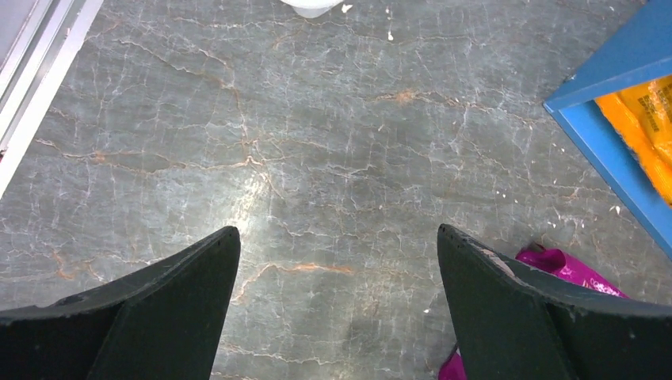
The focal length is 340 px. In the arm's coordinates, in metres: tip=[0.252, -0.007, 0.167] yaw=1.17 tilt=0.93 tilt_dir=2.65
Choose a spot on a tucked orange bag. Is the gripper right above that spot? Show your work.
Tucked orange bag: pixel (635, 108)
Where the gripper would land: (317, 219)
Error right in the picture ≈ 0.262 m
Error up in the picture ≈ 0.091 m
Picture right, in the arm's axes = (cos(yaw), sin(yaw)) = (cos(1.17), sin(1.17)) = (0.390, 0.921)
Picture up, in the arm's axes = (-sin(yaw), cos(yaw)) = (-0.921, 0.390)
Move = error right · picture right + error up · picture up = 0.262 · (0.390, 0.921) + 0.091 · (-0.921, 0.390) = (0.018, 0.277) m
New position = tip + move = (0.252, -0.007) + (0.018, 0.277) = (0.270, 0.270) m
Distance to move = √(0.018² + 0.277²) = 0.278 m
Lined up (within 0.02 m)? 0.278 ≥ 0.02, so no
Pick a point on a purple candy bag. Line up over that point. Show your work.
Purple candy bag: pixel (549, 260)
Where the gripper would land: (317, 219)
Error right in the picture ≈ 0.202 m
Error up in the picture ≈ -0.037 m
Picture right, in the arm's axes = (cos(yaw), sin(yaw)) = (cos(1.17), sin(1.17)) = (0.390, 0.921)
Picture up, in the arm's axes = (-sin(yaw), cos(yaw)) = (-0.921, 0.390)
Move = error right · picture right + error up · picture up = 0.202 · (0.390, 0.921) + (-0.037) · (-0.921, 0.390) = (0.113, 0.172) m
New position = tip + move = (0.252, -0.007) + (0.113, 0.172) = (0.365, 0.165) m
Distance to move = √(0.113² + 0.172²) = 0.206 m
Lined up before the move (within 0.02 m)? 0.206 ≥ 0.02, so no
